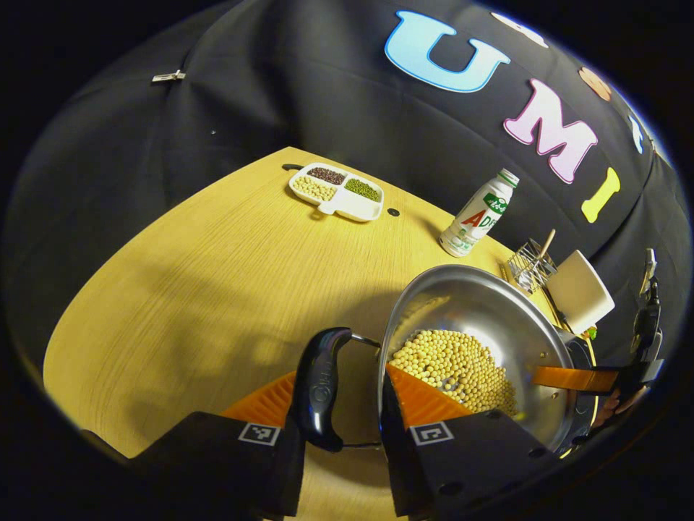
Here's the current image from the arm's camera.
**Between the black handle at 322,387 and the beans at 456,365, which is nearer the lens? Tell me briefly.**
The closer one is the black handle.

**Between the divided dish at 337,192 and the spot at 173,189, which is nearer the lens? Tell me briefly.**
The closer one is the divided dish at 337,192.

**Between the spot at 188,187 and the spot at 272,263, which is nearer the lens? Tell me briefly.**
The closer one is the spot at 272,263.

**Between the spot at 316,119 and the spot at 293,236, which is nearer the lens? Tell me briefly.**
The closer one is the spot at 293,236.

